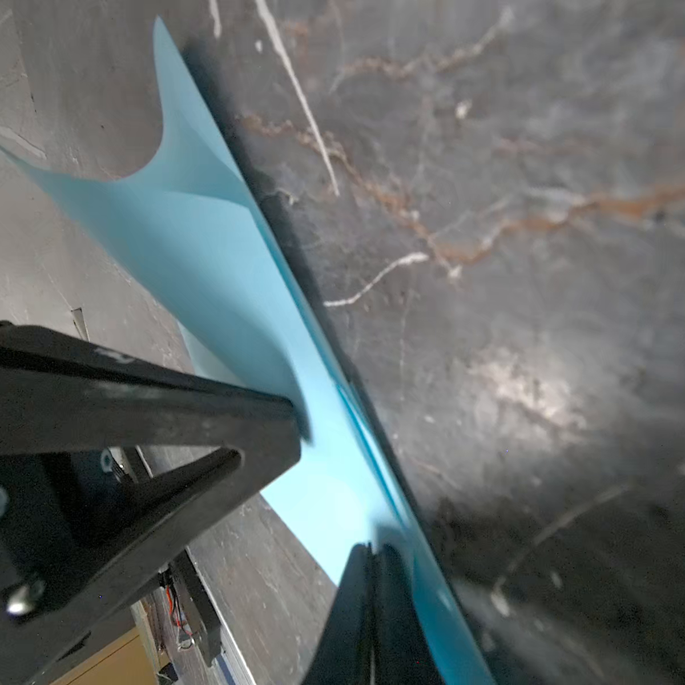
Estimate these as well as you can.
find the forward offset of the blue paper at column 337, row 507 from the fingertips along the gripper's pointing direction
(in centimetres) Leave out the unit.
Answer: 1.3
Distance and direction, both horizontal and vertical, from the gripper's aim to the blue paper? (in centimetres)
Answer: 0.9 left, 0.3 up
